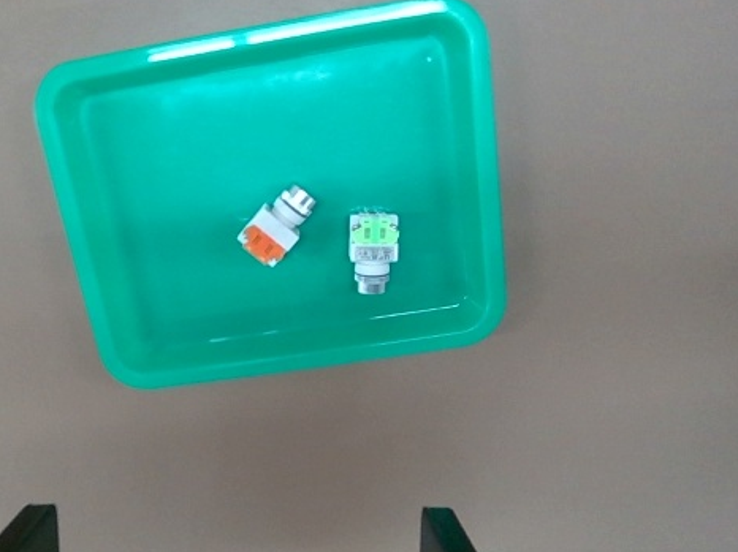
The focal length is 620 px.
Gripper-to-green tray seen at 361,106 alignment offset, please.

7.2 cm to the right and 17.4 cm up should do it.

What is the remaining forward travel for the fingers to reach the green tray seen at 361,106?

I'd say 32.3 cm.

